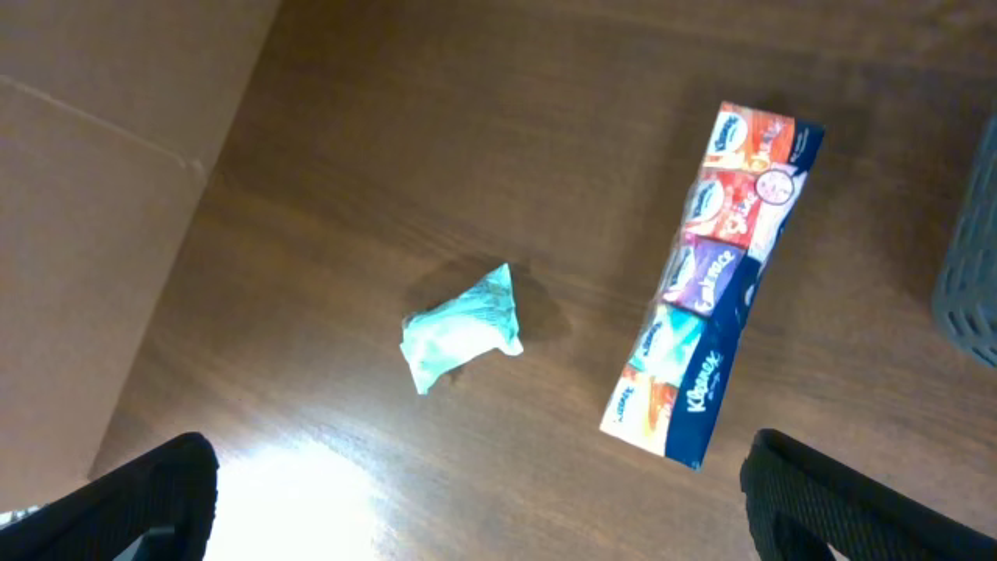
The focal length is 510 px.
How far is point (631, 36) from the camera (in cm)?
47.4
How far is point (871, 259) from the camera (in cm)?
38.5
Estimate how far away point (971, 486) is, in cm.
34.5
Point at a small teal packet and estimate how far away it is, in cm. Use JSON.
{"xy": [469, 326], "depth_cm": 43.0}
